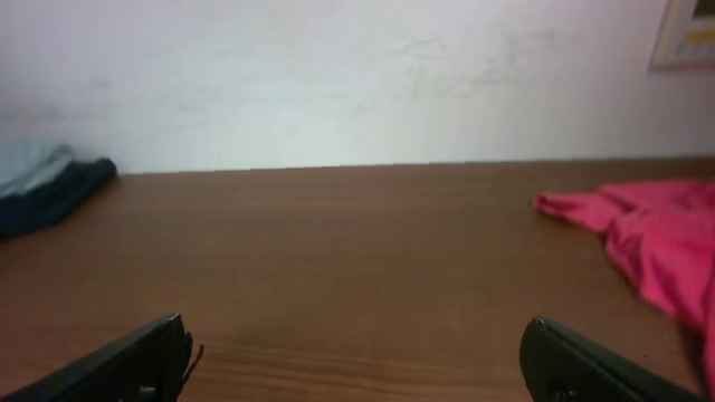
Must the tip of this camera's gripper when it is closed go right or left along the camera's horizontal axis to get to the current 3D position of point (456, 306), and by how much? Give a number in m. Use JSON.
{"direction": "right", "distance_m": 0.094}

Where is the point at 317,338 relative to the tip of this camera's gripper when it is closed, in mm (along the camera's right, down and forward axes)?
(-32, 87, 221)

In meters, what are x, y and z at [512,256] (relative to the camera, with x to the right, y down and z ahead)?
(0.169, 0.060, 0.386)

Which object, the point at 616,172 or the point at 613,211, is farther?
the point at 616,172

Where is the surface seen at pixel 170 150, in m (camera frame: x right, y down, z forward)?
(-0.343, -0.093, 0.673)

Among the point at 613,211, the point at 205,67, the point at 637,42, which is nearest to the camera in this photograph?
the point at 613,211

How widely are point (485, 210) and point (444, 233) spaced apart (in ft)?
0.255

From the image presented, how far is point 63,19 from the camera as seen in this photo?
57.9cm

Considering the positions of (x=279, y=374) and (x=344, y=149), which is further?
(x=344, y=149)

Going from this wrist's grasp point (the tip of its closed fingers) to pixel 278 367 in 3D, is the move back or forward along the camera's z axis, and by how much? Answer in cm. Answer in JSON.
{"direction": "forward", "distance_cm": 19.9}

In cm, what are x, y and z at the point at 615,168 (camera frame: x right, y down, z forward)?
(39.4, -4.8, 54.3)

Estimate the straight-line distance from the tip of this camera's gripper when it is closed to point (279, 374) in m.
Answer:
0.228

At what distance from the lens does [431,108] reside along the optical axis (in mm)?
573

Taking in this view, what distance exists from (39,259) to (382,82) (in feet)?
1.748

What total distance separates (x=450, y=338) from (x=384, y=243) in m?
0.149

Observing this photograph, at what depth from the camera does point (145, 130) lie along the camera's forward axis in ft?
2.161

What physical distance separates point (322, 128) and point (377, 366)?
421mm

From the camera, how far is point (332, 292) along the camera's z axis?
0.366 meters

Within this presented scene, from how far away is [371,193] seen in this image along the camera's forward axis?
1.786 ft

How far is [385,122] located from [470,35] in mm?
177

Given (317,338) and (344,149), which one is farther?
(344,149)

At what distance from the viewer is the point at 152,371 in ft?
0.257

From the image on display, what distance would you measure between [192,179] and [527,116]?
0.578 meters

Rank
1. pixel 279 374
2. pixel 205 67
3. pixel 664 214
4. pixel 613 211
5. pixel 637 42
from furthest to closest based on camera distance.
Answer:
pixel 205 67 > pixel 637 42 > pixel 613 211 > pixel 664 214 > pixel 279 374

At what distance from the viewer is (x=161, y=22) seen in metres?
0.562

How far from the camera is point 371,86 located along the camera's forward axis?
569 mm

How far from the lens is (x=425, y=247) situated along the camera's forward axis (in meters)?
0.416
